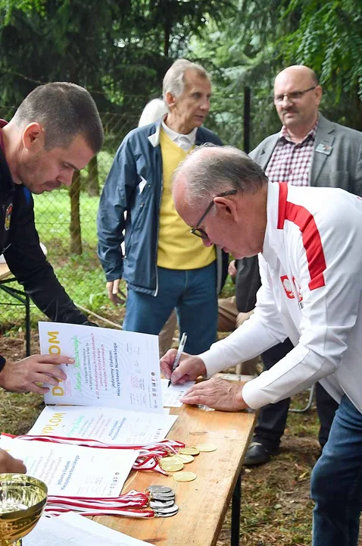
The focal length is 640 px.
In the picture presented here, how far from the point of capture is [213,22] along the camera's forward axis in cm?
747

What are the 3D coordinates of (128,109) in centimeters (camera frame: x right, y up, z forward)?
(-58, 180, 708)

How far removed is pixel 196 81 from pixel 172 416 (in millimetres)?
2129

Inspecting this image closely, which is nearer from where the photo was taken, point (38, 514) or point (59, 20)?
point (38, 514)

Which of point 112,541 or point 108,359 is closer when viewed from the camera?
point 112,541

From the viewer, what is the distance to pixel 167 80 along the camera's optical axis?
354 centimetres

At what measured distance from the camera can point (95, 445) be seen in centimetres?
173

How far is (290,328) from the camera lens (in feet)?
6.96

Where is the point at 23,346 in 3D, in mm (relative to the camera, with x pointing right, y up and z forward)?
(-1344, -631, 5500)

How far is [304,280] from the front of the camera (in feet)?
5.90

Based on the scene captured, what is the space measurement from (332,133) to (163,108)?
1.14 meters

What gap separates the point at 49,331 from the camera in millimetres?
1929

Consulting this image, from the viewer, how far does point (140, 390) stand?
1.95 meters

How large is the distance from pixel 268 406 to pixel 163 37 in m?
5.17

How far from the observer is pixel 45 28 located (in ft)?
21.1

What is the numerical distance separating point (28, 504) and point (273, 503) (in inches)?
93.3

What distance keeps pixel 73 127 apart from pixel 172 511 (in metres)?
1.15

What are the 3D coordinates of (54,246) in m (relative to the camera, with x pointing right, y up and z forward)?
(-1.48, 0.31, 7.54)

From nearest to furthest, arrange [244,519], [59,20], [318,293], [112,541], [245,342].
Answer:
[112,541]
[318,293]
[245,342]
[244,519]
[59,20]

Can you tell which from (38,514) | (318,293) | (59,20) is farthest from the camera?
(59,20)

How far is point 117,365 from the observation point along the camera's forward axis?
1924 millimetres

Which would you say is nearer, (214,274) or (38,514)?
(38,514)

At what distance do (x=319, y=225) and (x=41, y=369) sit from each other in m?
0.92
